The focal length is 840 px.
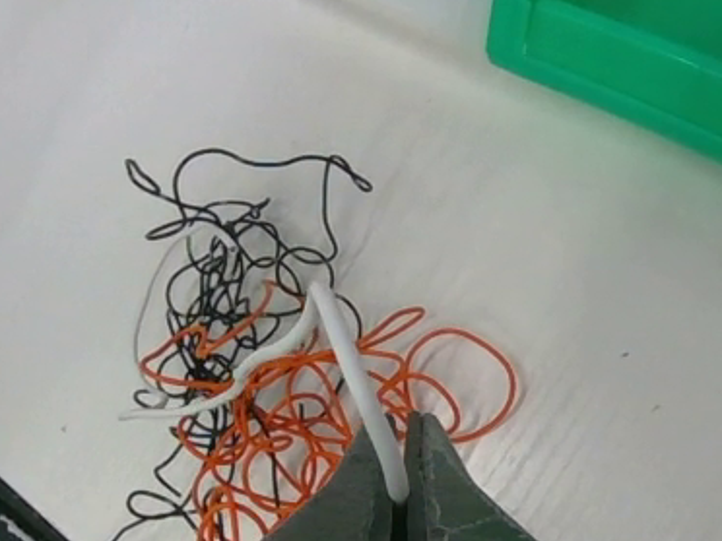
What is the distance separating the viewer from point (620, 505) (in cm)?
26.1

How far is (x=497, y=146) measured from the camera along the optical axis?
323 mm

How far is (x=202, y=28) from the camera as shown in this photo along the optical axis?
40.2 cm

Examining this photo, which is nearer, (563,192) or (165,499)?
(563,192)

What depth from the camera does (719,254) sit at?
277 mm

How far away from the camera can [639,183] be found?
0.297 m

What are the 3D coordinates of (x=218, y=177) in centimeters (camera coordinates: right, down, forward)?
(-6.1, -3.9, 37.0)

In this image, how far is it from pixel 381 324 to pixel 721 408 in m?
0.123

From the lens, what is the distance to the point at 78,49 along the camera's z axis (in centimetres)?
43.0

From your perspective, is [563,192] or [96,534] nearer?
[563,192]

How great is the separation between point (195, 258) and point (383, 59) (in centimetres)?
11.5

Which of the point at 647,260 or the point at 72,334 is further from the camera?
the point at 72,334

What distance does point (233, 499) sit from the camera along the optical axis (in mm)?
309

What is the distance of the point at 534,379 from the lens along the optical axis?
287mm

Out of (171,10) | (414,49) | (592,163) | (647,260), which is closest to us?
(647,260)

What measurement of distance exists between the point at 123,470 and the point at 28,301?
3.90 inches

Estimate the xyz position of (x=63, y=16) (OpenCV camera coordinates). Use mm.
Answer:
(-149, -127, 442)

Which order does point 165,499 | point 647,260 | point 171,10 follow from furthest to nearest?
1. point 171,10
2. point 165,499
3. point 647,260

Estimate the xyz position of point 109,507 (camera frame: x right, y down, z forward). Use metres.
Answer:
(-0.100, 0.095, 0.335)

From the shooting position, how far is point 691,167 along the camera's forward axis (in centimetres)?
29.1

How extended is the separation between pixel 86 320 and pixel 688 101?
258mm

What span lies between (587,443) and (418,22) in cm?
16.7

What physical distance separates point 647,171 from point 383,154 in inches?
4.08
